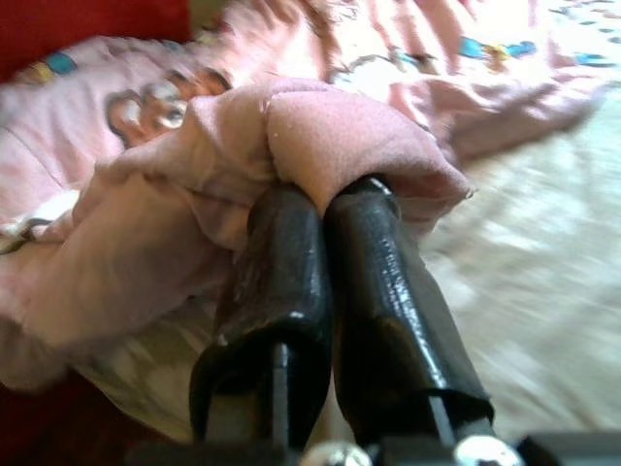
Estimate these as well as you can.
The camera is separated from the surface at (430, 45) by 22.6 inches.
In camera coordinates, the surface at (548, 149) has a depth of 18.7 inches.
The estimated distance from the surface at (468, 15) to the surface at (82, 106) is 23.4 inches.
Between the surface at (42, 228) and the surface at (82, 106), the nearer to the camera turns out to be the surface at (42, 228).
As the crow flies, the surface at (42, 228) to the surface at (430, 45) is 22.2 inches.
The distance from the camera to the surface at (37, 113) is 18.3 inches.
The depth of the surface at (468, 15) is 24.1 inches.
